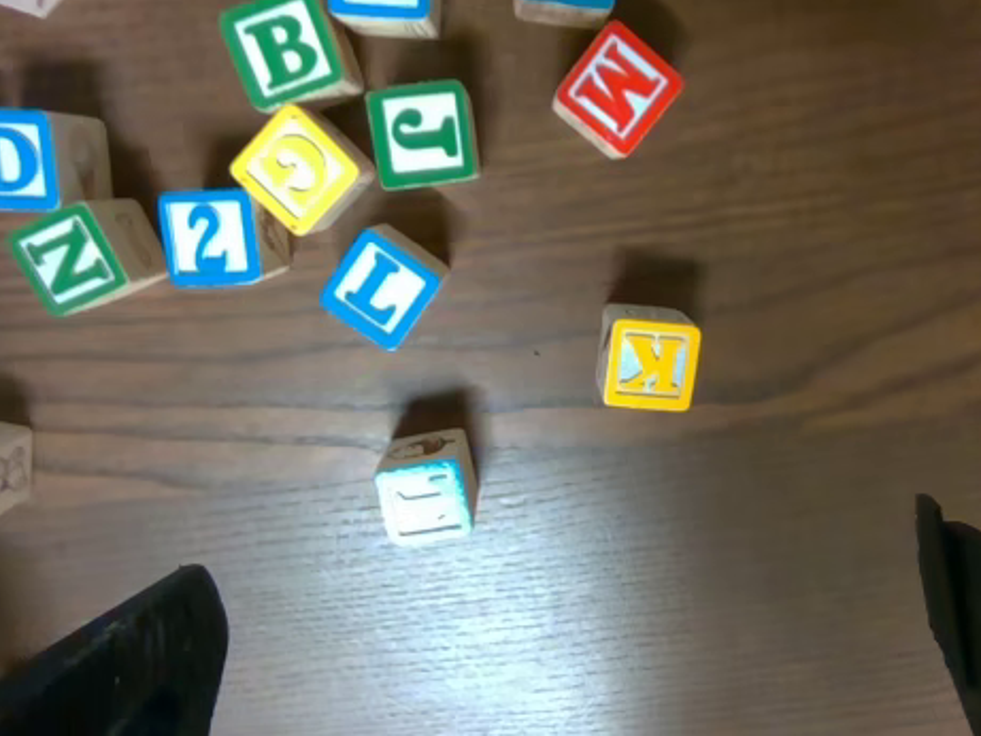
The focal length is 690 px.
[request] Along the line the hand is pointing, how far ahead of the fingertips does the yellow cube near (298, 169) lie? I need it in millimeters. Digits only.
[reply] 147
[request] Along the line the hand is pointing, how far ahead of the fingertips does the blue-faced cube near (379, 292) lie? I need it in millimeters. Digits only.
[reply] 141
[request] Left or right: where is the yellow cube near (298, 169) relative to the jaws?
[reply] left
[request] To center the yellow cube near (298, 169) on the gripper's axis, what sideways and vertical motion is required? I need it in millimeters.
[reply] left 80; up 33
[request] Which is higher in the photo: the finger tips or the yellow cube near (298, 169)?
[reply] the yellow cube near (298, 169)
